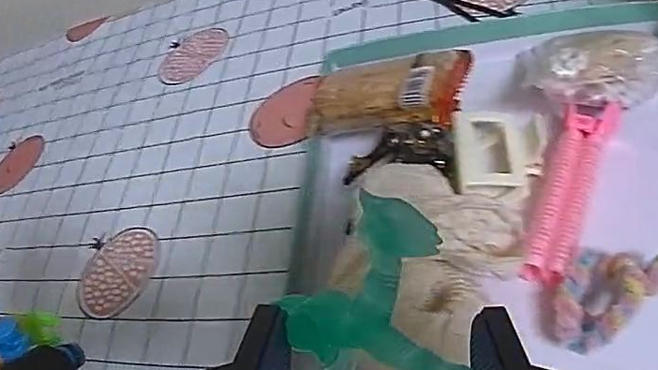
Prompt: If this photo were mirrored by mistake, on which side of the snack pack would the pastel scrunchie appear, left or right?
1: left 2: right
Response: 1

Prompt: To touch the snack pack and then the pastel scrunchie, should the gripper travel to the right or left?
1: left 2: right
Response: 2

Prompt: If a horizontal line swept up the image from its bottom edge, which would it touch first, the pastel scrunchie or the pink hair clip?
1: the pastel scrunchie 2: the pink hair clip
Response: 1

Prompt: Scrolling through this picture from its lower end, which of the pink hair clip or the pastel scrunchie do you come across first?
1: the pastel scrunchie 2: the pink hair clip
Response: 1

